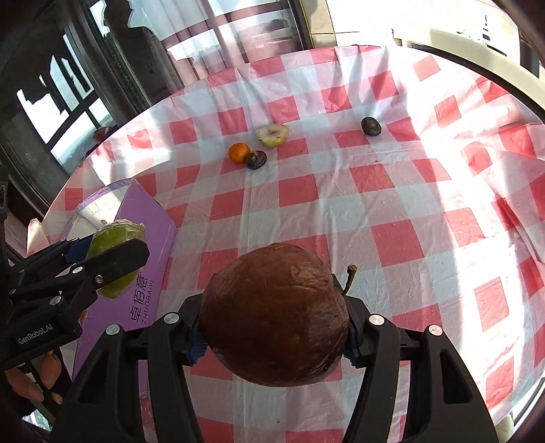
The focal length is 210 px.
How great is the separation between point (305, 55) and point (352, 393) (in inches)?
19.83

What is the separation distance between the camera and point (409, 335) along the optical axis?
0.068 metres

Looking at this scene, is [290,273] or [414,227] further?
[414,227]

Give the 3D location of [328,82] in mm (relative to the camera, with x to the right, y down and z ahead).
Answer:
(108, -286, 335)

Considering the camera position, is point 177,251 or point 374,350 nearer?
point 374,350

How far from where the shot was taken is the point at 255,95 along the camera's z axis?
354 millimetres

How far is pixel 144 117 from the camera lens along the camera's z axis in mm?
344

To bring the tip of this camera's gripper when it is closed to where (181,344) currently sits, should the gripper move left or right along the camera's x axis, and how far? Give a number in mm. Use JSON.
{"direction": "left", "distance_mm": 36}

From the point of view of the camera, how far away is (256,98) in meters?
0.357

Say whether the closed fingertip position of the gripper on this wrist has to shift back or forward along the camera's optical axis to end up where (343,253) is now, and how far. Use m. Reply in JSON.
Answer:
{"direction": "forward", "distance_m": 0.101}

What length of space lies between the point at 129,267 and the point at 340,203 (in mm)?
250

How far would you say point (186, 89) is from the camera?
32.3cm

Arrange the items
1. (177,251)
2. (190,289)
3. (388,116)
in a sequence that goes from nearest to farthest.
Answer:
(190,289)
(177,251)
(388,116)

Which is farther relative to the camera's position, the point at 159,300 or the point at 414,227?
the point at 159,300

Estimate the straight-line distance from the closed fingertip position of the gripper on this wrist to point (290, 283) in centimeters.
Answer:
6.3

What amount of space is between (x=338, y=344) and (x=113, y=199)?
402 millimetres

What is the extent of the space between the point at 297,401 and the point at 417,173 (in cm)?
34.1

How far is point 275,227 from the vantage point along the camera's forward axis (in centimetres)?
27.8

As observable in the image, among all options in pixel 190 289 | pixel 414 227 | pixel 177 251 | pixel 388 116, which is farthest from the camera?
pixel 388 116

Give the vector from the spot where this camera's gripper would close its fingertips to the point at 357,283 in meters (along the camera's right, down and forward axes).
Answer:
(0.088, 0.024, 0.077)

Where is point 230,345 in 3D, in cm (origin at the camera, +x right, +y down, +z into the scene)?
(-1.7, 4.5, 6.9)

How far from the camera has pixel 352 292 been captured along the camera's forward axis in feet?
0.666

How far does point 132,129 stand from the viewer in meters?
0.357

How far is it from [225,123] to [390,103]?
345 mm

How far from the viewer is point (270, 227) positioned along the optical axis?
11.06 inches

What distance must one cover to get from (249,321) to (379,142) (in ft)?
1.225

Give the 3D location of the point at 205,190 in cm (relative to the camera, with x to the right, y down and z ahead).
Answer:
(-12.7, -6.7, 37.1)
